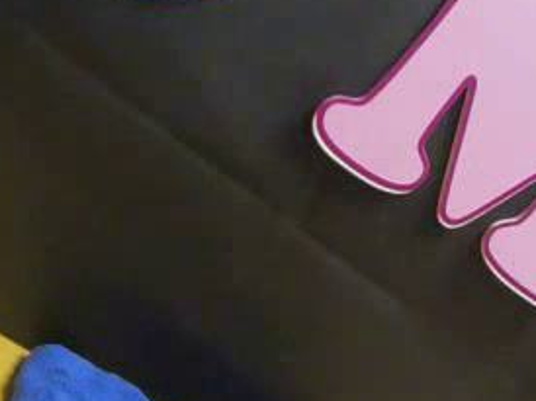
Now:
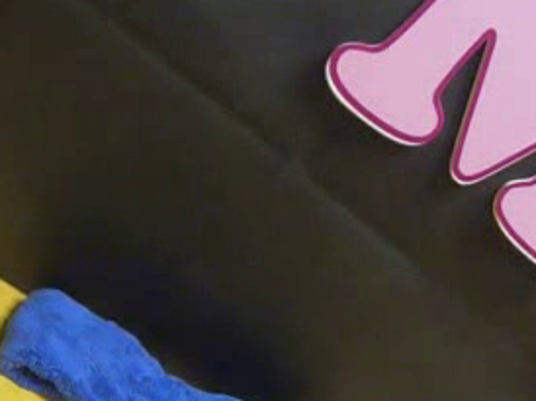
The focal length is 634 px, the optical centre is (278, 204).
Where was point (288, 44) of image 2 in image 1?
[274, 99]
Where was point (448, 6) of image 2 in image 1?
[429, 55]
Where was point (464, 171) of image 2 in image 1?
[451, 214]
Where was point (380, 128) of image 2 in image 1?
[367, 178]
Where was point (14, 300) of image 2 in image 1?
[18, 356]
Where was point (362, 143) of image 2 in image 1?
[351, 194]
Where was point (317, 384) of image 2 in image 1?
out of view
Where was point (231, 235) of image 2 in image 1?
[228, 286]
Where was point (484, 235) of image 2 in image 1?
[473, 275]
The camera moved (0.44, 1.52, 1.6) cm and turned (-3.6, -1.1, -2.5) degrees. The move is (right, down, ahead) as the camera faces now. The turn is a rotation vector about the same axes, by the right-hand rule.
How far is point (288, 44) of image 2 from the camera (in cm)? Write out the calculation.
Match in image 1: (274, 99)
Lens distortion: too large to triangulate
Depth: about 51.2 cm
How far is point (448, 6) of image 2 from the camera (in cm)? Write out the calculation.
Match in image 1: (429, 55)
Lens distortion: too large to triangulate
Depth: about 51.7 cm
